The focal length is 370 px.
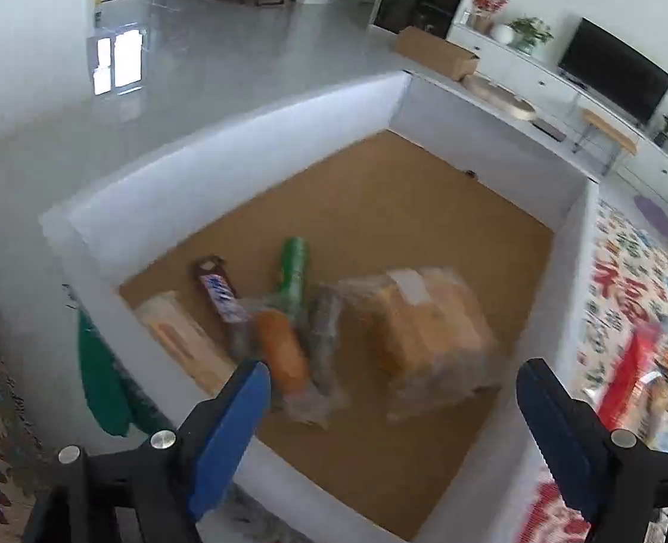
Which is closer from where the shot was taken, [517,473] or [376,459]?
[517,473]

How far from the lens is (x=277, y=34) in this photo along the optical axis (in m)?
2.411

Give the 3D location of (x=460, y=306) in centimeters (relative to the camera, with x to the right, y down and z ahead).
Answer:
(9.0, 2.5, 24.9)

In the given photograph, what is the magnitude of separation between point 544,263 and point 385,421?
29.1 centimetres

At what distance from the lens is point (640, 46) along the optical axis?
159.8cm

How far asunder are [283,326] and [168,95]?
5.786 feet

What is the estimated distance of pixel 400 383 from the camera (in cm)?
22.4

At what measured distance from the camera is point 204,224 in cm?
31.8

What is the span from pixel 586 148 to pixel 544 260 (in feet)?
8.468

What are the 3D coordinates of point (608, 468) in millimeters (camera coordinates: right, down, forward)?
(54, 41, 51)

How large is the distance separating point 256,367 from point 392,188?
0.350 meters

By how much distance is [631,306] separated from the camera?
0.376 metres

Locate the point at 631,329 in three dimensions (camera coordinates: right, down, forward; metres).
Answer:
(0.372, 0.077, 0.349)

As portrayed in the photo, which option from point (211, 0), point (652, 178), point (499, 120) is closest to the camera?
point (499, 120)

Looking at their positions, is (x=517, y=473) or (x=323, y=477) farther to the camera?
(x=323, y=477)

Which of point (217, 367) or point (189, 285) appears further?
point (189, 285)

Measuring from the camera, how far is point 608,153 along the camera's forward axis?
2.074m

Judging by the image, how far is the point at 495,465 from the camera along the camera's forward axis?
17.2 cm

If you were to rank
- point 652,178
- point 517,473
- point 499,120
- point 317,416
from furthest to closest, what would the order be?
point 652,178
point 499,120
point 317,416
point 517,473

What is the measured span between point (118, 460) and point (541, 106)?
3.031 m

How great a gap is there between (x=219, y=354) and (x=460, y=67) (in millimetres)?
2807

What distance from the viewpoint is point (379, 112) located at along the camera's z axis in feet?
1.511

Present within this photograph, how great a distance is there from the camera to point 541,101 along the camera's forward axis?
225.8 centimetres
